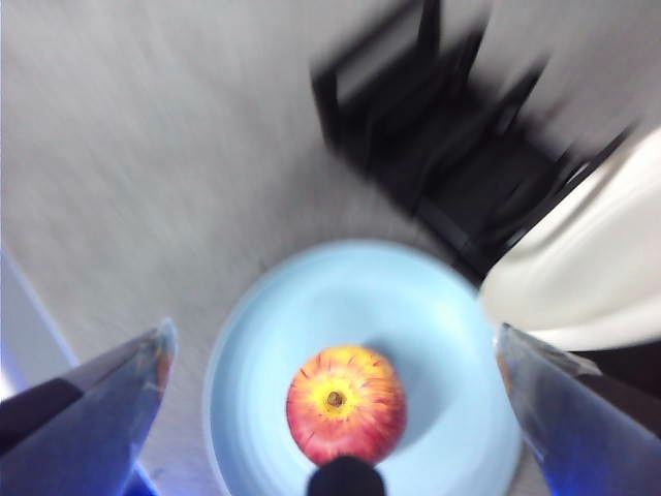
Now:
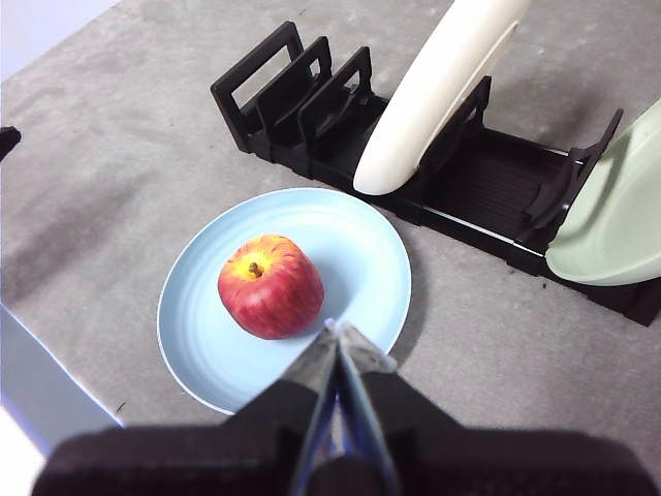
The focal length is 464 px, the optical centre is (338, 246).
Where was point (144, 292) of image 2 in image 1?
[192, 327]
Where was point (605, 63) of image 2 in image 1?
out of view
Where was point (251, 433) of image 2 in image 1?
on the gripper
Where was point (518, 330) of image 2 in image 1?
out of view
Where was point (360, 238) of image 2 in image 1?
[463, 336]
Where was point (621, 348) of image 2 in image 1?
out of view
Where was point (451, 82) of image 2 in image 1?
out of view
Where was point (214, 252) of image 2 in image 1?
[280, 306]
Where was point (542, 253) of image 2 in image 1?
out of view
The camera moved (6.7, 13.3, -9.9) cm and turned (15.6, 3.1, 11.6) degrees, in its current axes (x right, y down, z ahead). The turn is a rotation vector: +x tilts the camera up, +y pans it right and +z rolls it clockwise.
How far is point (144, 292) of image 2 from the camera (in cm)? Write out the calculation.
Same point in image 1: (192, 327)
Lens distortion: small
With the camera's turn undone = (192, 327) rotated by (-15.6, -3.1, -11.6) degrees = (183, 505)
Parallax in y = 505 − 292 = 213 px
Pixels from centre = 505 − 246 = 259 px
Depth = (focal length × move down − pixels from centre × move ahead) / parallax = (464 × 13.3 − 259 × (-9.9)) / 213 = (6171.2 − (-2564.1)) / 213 = 8735.3 / 213 = 41.0 cm
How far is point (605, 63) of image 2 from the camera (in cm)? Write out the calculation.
Same point in image 1: out of view, so can't triangulate
Depth by eye ≈ 47.1 cm
